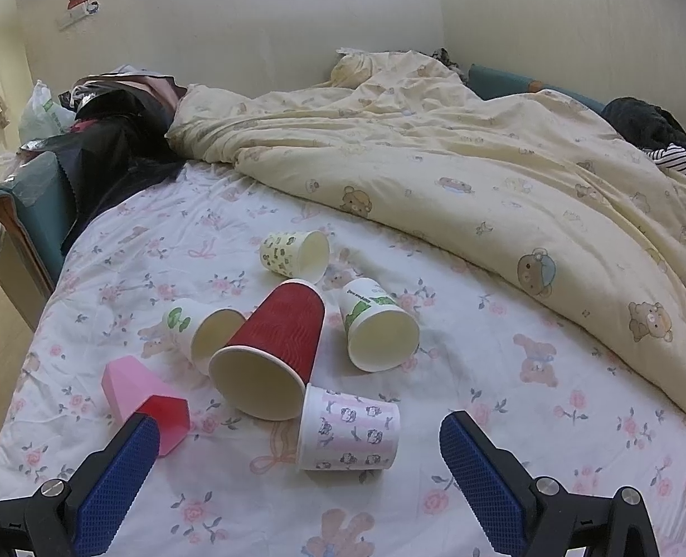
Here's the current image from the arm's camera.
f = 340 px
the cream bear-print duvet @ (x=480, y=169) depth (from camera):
0.537m
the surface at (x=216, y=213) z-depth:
0.589m
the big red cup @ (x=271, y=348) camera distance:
0.249m
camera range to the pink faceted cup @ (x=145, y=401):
0.222m
